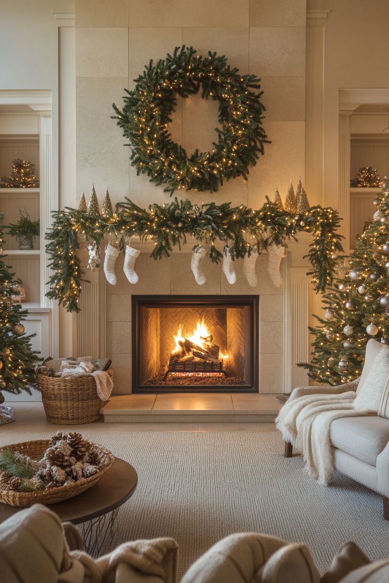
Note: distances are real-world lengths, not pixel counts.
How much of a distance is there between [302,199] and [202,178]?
91 cm

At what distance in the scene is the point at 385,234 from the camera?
4.05 meters

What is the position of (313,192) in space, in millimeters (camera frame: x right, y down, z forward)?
(1129, -943, 5199)

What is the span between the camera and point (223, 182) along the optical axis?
500 centimetres

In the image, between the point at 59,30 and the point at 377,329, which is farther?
the point at 59,30

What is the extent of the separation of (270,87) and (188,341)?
8.35 feet

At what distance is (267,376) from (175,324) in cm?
107

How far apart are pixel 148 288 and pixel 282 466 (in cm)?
235

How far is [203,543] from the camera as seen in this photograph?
2.44 m

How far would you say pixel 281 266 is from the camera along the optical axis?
522 cm

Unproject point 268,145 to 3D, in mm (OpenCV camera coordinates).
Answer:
(678, -1344, 5023)

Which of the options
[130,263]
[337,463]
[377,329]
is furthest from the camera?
[130,263]

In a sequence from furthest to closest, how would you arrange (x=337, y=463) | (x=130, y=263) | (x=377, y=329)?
(x=130, y=263) > (x=377, y=329) > (x=337, y=463)

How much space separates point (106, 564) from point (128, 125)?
14.2 feet

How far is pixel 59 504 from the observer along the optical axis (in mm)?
2191

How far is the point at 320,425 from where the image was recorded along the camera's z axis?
10.4 feet

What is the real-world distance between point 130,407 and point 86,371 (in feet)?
1.58

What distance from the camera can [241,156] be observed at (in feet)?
16.0

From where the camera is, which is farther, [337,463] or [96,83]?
[96,83]

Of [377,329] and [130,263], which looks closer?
[377,329]

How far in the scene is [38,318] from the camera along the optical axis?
5207 millimetres

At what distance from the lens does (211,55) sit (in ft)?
15.9

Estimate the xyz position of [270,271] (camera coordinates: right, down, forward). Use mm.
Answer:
(678, -182, 4883)
